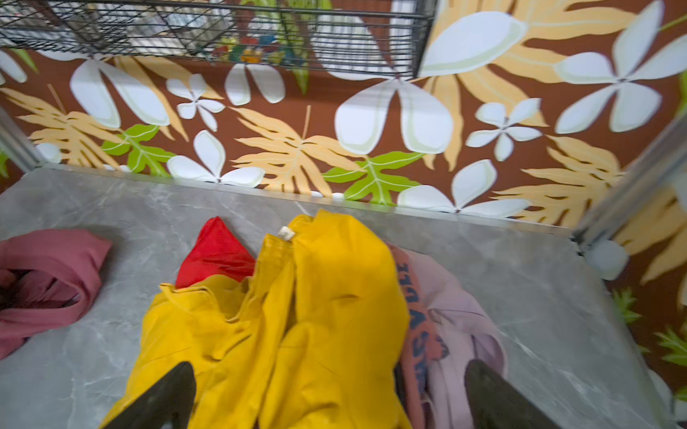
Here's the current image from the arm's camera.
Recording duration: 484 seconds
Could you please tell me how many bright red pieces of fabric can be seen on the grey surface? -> One
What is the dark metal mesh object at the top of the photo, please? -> A wire basket or rack
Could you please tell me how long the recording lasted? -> 484 seconds
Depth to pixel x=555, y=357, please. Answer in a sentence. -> That's 36.2 cm.
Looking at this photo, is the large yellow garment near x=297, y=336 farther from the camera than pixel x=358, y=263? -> Nope
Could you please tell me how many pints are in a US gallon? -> 8 pints
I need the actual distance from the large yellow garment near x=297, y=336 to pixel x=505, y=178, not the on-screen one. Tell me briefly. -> Approximately 43.5 cm.
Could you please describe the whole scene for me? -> Several crumpled pieces of fabric, including yellow, red, mauve and pale pinkish ones, lie on a grey surface. Behind them is a brown panel decorated with white flowers and yellow and green leaves, with a dark wire structure along the top.
